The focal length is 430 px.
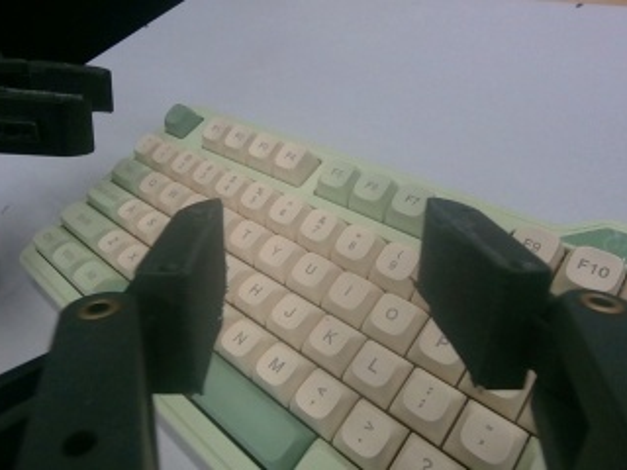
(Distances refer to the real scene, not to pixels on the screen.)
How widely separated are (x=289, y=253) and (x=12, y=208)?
23.3 centimetres

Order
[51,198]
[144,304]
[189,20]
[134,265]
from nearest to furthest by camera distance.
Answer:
[144,304] → [134,265] → [51,198] → [189,20]

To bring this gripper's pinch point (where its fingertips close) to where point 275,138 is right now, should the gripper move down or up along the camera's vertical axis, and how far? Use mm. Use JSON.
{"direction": "up", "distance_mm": 56}

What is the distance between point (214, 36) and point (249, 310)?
1.094 feet

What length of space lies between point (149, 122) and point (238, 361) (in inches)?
9.68

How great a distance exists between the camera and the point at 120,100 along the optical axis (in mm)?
365

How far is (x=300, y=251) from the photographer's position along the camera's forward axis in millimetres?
179

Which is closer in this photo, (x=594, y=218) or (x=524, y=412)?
(x=524, y=412)

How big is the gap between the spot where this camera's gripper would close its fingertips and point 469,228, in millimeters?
37

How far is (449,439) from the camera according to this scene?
126 millimetres

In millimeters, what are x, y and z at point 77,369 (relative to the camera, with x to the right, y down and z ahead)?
(-34, 19, 59)

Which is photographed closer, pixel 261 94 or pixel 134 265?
pixel 134 265

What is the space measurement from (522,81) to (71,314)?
28.4 cm

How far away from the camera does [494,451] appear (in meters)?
0.119

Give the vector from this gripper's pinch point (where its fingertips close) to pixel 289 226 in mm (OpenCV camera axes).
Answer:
(-14, -10, 73)

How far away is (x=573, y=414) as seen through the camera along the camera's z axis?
2.75 inches

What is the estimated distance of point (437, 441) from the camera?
0.126 m

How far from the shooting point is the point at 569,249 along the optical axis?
0.148 metres

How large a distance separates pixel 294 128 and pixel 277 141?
0.076m

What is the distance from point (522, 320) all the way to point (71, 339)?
0.077 metres

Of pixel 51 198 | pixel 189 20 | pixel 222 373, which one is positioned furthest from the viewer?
pixel 189 20

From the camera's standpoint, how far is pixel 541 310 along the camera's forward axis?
7.8 cm

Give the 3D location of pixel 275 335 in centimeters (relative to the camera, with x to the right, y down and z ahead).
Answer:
(-1.5, 3.9, 16.3)

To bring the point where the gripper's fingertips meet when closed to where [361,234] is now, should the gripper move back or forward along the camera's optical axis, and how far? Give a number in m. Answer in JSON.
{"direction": "forward", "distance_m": 0.059}

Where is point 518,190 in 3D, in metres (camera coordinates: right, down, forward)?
(0.101, -0.022, 0.216)

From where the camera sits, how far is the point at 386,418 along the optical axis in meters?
0.132
